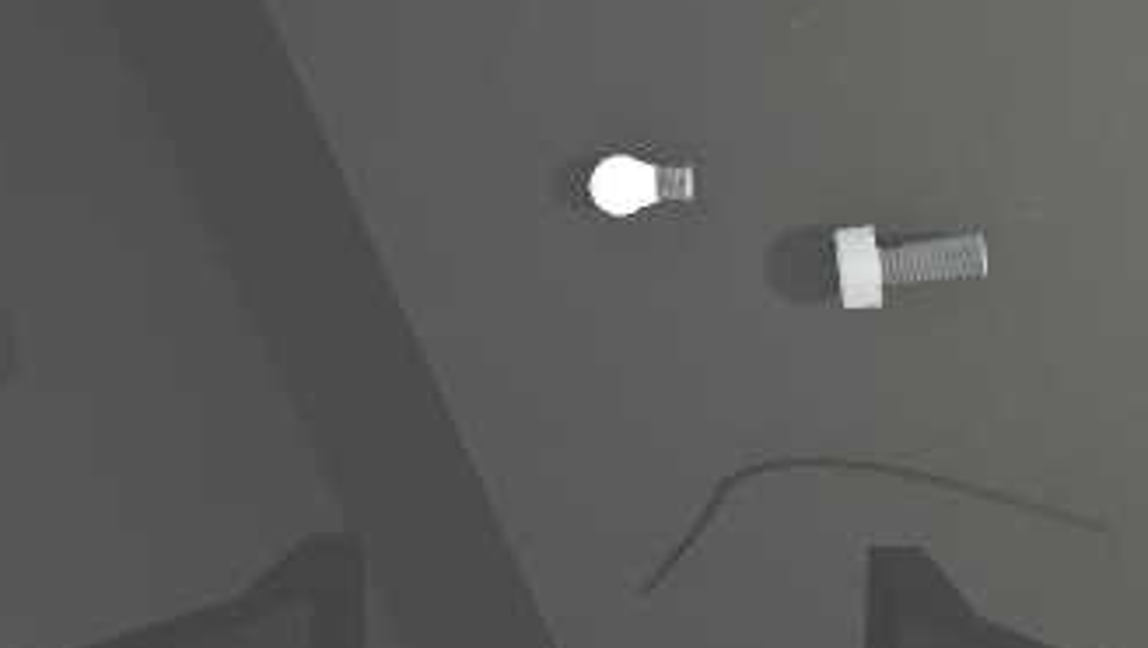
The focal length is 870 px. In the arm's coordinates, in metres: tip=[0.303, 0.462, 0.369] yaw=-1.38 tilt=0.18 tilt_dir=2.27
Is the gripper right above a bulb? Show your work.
Bulb: at (638, 183)
Going straight down, the gripper lands at: (752, 244)
Offset right in the image ≈ -0.054 m
Offset up in the image ≈ 0.032 m
Image right, in the arm's axes = (cos(yaw), sin(yaw)) = (cos(-1.38), sin(-1.38)) = (0.190, -0.982)
Image up, in the arm's axes = (-sin(yaw), cos(yaw)) = (0.982, 0.190)
Move = offset right × image right + offset up × image up = -0.054 × (0.190, -0.982) + 0.032 × (0.982, 0.190) = (0.021, 0.059) m
New position = tip + move = (0.303, 0.462) + (0.021, 0.059) = (0.324, 0.521) m
Length of the move = √(0.021² + 0.059²) = 0.063 m
Lined up (within 0.02 m)? 0.063 ≥ 0.02, so no
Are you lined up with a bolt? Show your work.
Bolt: at (901, 264)
Going straight down, the gripper lands at: (752, 244)
Offset right in the image ≈ 0.071 m
Offset up in the image ≈ -0.001 m
Image right, in the arm's axes = (cos(yaw), sin(yaw)) = (cos(-1.38), sin(-1.38)) = (0.190, -0.982)
Image up, in the arm's axes = (-sin(yaw), cos(yaw)) = (0.982, 0.190)
Move = offset right × image right + offset up × image up = 0.071 × (0.190, -0.982) + (-0.001) × (0.982, 0.190) = (0.013, -0.070) m
New position = tip + move = (0.303, 0.462) + (0.013, -0.070) = (0.316, 0.392) m
Length of the move = √(0.013² + (-0.070)²) = 0.071 m
Lined up (within 0.02 m)? 0.071 ≥ 0.02, so no
